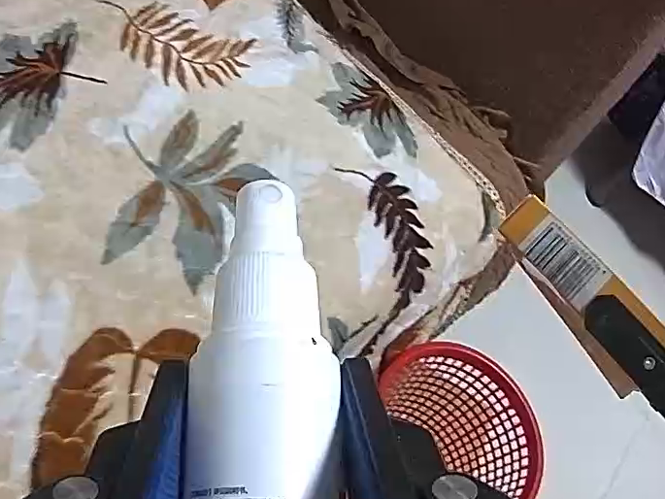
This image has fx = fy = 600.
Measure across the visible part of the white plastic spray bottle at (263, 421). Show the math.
Physical size: about 2.6 cm
Edges: (187, 421), (336, 421)
Apparent size = 336 - 187 = 149 px
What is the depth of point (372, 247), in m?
0.484
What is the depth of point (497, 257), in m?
0.658
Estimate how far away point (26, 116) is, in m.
0.428
